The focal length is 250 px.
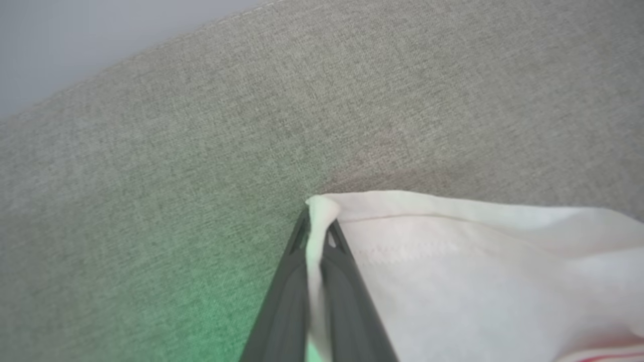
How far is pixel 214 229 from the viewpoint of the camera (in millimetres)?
102

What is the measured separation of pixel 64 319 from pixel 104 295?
0.021 m

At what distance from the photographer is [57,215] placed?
0.101 meters

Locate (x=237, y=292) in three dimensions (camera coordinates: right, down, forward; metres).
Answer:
(-0.033, 0.048, 0.099)

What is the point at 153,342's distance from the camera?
96 millimetres

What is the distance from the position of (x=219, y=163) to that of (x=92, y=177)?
54 millimetres

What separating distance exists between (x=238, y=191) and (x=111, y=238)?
2.23 inches

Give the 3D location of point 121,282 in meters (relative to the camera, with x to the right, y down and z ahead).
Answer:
(-0.082, 0.045, 0.099)

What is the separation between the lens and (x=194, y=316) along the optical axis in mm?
98

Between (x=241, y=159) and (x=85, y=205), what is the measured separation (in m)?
0.070

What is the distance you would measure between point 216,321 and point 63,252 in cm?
7.3

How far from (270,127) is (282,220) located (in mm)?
41

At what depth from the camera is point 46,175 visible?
0.103m

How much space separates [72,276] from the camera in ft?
0.324

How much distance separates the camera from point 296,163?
0.349 ft

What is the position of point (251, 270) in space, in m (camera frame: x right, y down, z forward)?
(-0.028, 0.039, 0.100)

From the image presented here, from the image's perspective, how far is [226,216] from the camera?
103 mm

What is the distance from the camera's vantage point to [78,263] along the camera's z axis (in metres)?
0.100
